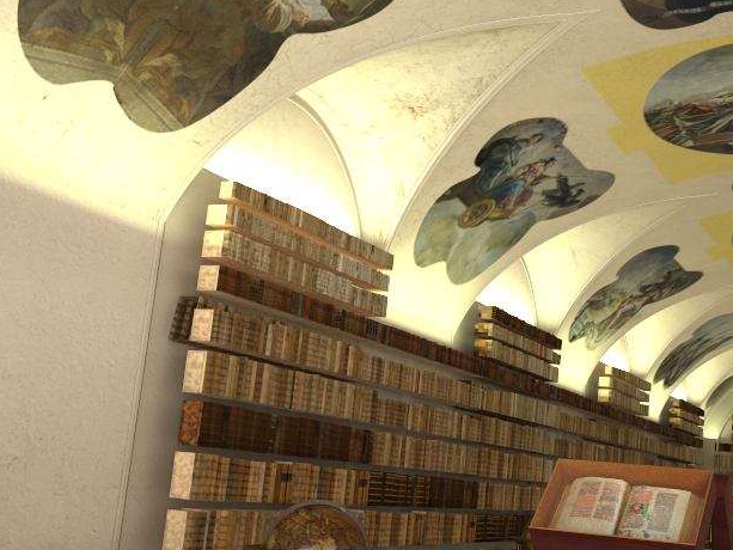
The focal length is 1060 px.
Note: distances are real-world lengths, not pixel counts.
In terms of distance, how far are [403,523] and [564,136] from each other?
245 inches

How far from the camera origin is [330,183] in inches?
593

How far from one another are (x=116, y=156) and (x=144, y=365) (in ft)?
7.37

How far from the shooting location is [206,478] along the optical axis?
11.6m

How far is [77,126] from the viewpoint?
34.1ft

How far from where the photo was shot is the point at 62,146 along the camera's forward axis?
1038cm

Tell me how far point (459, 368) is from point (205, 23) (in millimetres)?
8510

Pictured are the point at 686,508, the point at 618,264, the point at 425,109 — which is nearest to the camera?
the point at 686,508

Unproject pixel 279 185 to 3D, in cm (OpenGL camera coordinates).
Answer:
(-112, 116, -1393)

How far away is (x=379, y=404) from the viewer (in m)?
15.0

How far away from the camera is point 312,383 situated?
1348 cm

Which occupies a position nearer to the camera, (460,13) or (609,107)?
(460,13)

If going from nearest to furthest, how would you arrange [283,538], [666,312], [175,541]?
[283,538]
[175,541]
[666,312]

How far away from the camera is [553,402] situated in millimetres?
22362

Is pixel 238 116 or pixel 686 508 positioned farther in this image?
pixel 238 116

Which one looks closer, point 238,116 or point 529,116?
point 238,116

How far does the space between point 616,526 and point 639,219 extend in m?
13.3

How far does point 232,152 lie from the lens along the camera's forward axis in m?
13.1

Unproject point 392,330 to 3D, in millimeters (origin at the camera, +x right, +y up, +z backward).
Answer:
(386, -805, -15349)

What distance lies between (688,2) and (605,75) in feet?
6.61

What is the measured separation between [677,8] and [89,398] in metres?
7.98

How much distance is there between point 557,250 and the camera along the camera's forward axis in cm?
2142

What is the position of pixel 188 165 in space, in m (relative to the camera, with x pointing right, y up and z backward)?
(-1.93, 1.19, -11.78)
